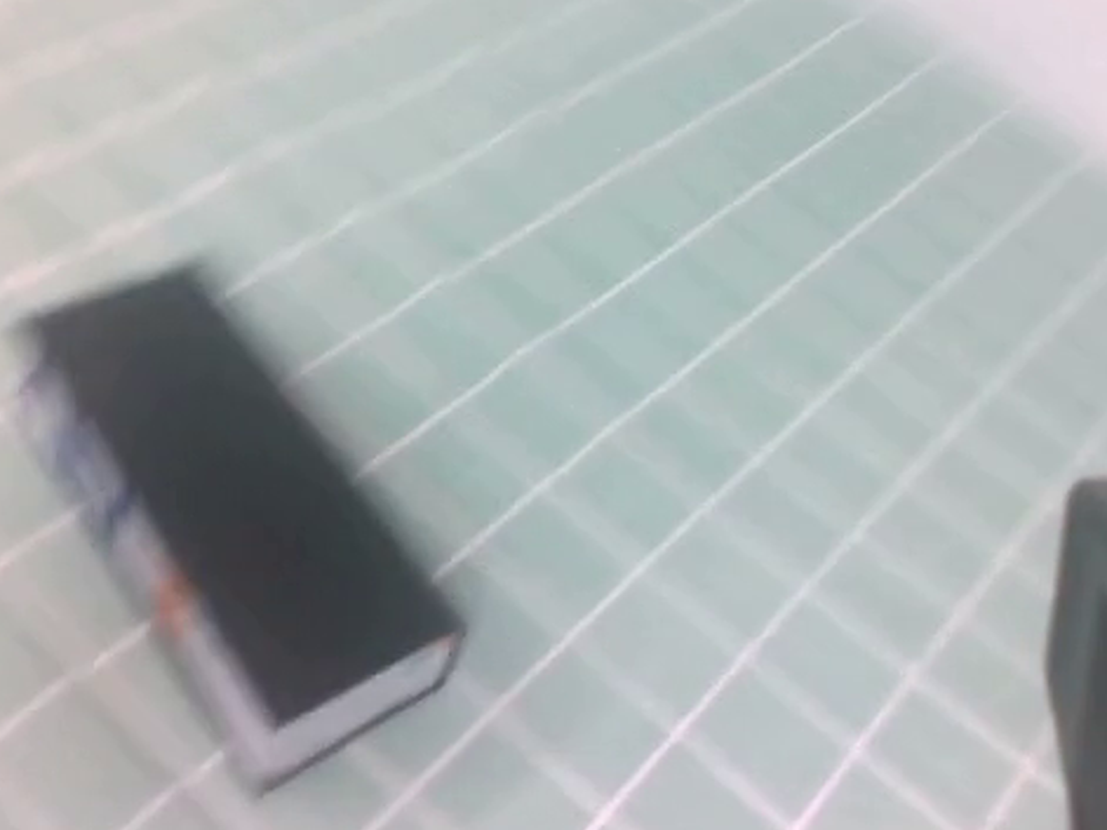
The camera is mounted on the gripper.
Q: What width must the gripper clear to close on the case near x=243, y=497?
A: 8.0 centimetres
Q: I want to know how far the case near x=243, y=497 is from the camera.
A: 43.7 centimetres
Q: The case near x=243, y=497, length end to end?
A: 17.0 centimetres
